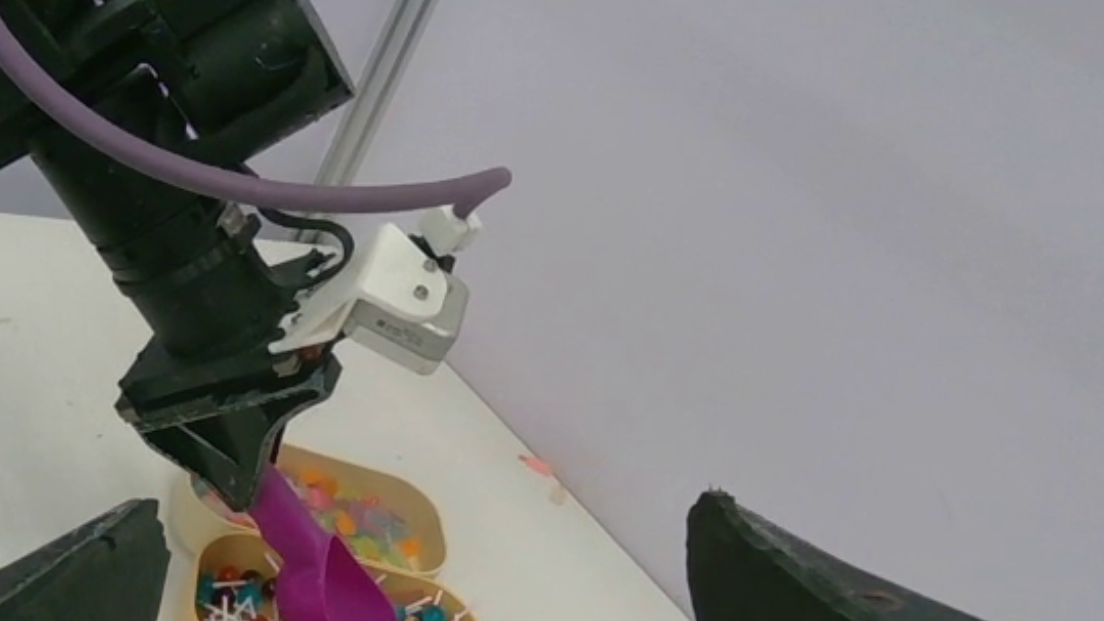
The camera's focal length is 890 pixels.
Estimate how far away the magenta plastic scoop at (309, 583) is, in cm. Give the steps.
Physical size ≈ 5.2 cm
Endpoints: (278, 612), (346, 550)
Size in pixels = sqrt((346 - 278)^2 + (612 - 550)^2) = 92 px
Distance = focal length * physical size / size in pixels = 890 * 5.2 / 92 = 50.3 cm
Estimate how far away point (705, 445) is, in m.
0.764
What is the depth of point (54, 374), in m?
0.642
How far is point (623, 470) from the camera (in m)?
0.821
